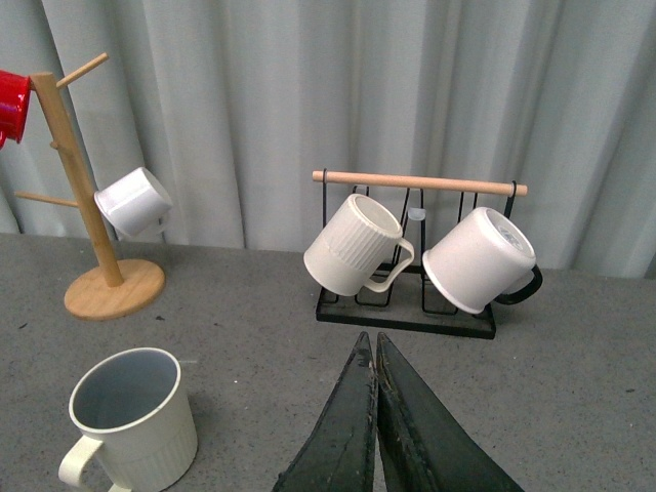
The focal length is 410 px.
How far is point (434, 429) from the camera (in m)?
0.067
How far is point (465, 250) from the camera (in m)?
0.429
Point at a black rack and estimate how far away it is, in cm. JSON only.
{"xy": [432, 313], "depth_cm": 53.1}
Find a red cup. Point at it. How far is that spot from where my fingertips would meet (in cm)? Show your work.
Where the fingertips would meet: pixel (360, 342), depth: about 10.0 cm
Red cup: pixel (14, 86), depth: about 40.6 cm
Ahead = object depth - fingertip depth = 40.6 - 10.0 = 30.6 cm
Right of the fingertips: about -32.3 cm
Down from the fingertips: about -18.8 cm
Total distance = sqrt(ahead^2 + right^2 + down^2) = sqrt(30.6^2 + (-32.3)^2 + (-18.8)^2) = 48.3 cm
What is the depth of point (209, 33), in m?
0.508
